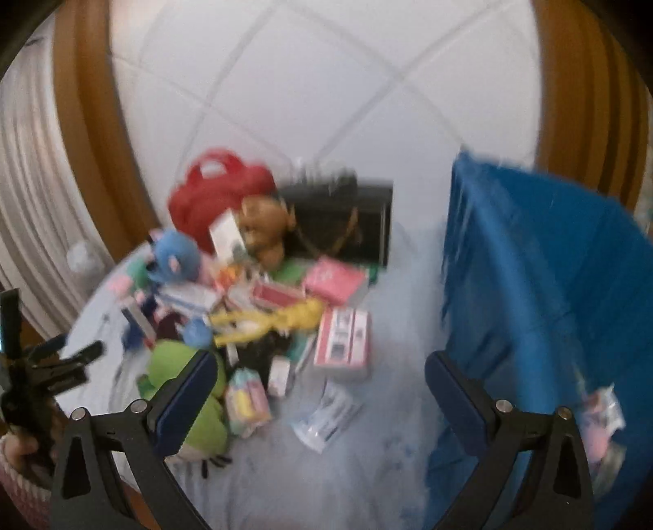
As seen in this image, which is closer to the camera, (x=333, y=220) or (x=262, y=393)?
(x=262, y=393)

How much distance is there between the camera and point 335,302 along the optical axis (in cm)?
46.5

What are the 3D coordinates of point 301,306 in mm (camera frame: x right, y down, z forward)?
(-33, 66, 441)

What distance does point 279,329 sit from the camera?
0.410m

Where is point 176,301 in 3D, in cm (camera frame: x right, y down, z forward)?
(-27.1, 6.0, 41.2)

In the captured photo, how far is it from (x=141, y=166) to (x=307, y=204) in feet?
2.107

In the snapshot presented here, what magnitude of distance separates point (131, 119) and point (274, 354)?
0.831 metres

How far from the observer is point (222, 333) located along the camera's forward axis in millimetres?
374

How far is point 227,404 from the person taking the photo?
0.307 meters

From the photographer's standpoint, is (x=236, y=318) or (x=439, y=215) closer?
(x=236, y=318)

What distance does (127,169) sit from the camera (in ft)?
1.979

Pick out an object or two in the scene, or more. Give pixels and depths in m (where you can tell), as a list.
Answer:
- brown plush (261,228): 0.471 m
- pastel pack (247,400)
- pale blue cloth (392,310)
- lime green plush (163,363)
- black box (347,220): 0.489 m
- tall blue bin (551,285)

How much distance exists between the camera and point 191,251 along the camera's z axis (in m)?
0.434

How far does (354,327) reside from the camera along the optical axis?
1.332 ft

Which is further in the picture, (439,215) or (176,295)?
(439,215)

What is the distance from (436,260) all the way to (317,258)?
286 millimetres

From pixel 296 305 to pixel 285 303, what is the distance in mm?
21

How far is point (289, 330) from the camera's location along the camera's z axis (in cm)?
42.0
